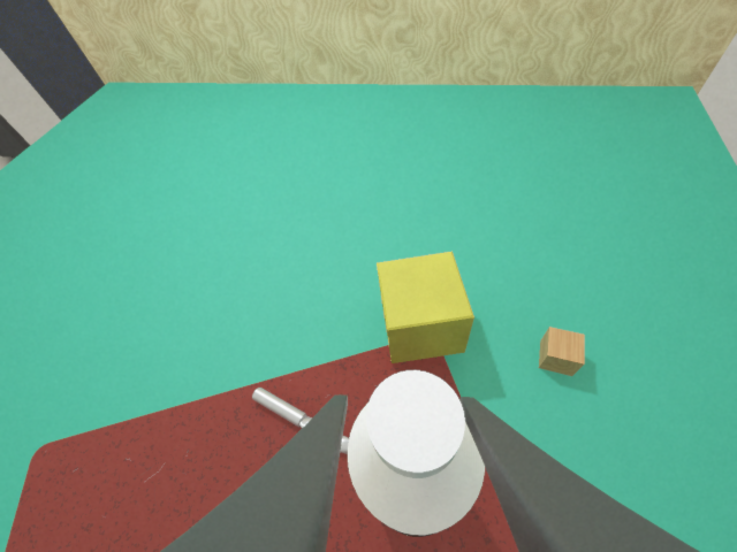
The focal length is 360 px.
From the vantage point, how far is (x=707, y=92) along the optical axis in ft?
5.945

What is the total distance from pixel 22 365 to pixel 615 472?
0.506 metres

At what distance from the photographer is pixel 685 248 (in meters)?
0.344

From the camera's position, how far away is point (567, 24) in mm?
473

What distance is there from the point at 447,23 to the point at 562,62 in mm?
171

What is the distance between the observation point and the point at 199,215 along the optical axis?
0.443 m

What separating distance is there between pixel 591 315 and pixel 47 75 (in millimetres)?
1781

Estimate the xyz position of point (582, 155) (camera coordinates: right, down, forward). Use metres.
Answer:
(0.257, -0.145, 0.437)

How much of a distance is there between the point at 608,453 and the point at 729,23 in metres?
0.539

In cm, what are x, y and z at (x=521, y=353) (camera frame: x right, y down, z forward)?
(12.6, 6.4, 30.0)

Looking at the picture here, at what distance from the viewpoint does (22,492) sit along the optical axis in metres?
0.274

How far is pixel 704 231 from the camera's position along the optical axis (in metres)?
0.353

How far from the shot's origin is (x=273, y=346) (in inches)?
12.88

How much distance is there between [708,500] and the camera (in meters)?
0.231

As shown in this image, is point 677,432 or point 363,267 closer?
point 677,432

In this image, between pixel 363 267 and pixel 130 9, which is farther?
pixel 130 9

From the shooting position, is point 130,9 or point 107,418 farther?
point 130,9
